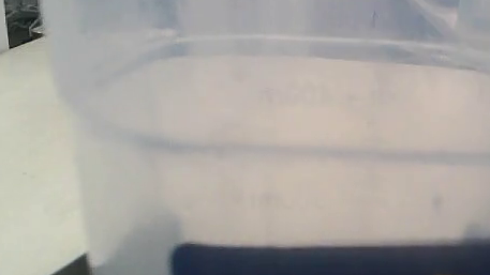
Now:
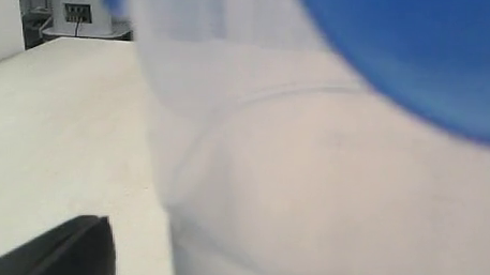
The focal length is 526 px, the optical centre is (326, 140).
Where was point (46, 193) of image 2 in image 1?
[26, 196]
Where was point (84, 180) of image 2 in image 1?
[65, 183]
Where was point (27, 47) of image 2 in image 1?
[11, 46]
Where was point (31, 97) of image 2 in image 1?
[14, 99]
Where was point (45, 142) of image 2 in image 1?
[27, 145]
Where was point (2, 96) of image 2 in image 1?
out of view
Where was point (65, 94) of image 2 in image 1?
[49, 96]
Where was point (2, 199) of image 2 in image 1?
out of view
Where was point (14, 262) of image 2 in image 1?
on the gripper
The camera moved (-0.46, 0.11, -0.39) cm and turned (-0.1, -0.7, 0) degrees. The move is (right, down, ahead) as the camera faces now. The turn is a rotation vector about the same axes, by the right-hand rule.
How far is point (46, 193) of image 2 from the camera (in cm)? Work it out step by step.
Same point in image 1: (26, 196)
Lens distortion: small
Corrected for the turn = (26, 196) rotated by (0.1, 0.7, 0) degrees = (35, 195)
Disparity in x = 35 − 46 = -11 px
Pixels from centre = 35 − 326 = -291 px
Depth = (focal length × move right − pixels from centre × move ahead) / disparity = (526 × (-0.46) − (-291) × (-0.39)) / (-11) = (-241.96 − 113.49) / (-11) = -355.45 / (-11) = 32.3 cm
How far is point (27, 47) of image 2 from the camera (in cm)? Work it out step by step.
Same point in image 1: (11, 46)
Lens distortion: small
Corrected for the turn = (11, 46) rotated by (0.1, 0.7, 0) degrees = (20, 46)
Disparity in x = 20 − 27 = -7 px, too small to triangulate
Depth by eye ≈ 63.2 cm
